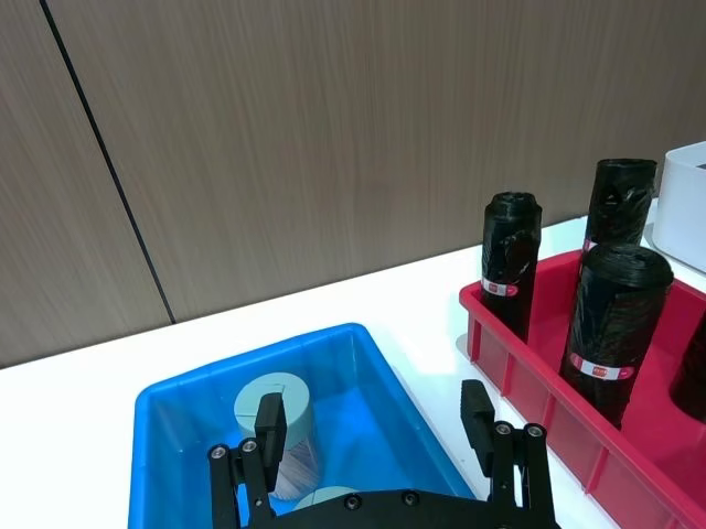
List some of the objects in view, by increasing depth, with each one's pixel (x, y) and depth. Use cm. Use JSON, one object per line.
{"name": "red plastic bin", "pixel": [649, 473], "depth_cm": 23.0}
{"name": "black garbage bag roll", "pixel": [621, 293], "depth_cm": 23.2}
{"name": "black garbage bag roll", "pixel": [512, 219], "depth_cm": 31.6}
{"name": "blue plastic bin", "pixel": [370, 434], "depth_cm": 34.4}
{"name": "black garbage bag roll", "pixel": [623, 189], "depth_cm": 34.8}
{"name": "white plastic container", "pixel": [680, 227], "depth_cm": 49.8}

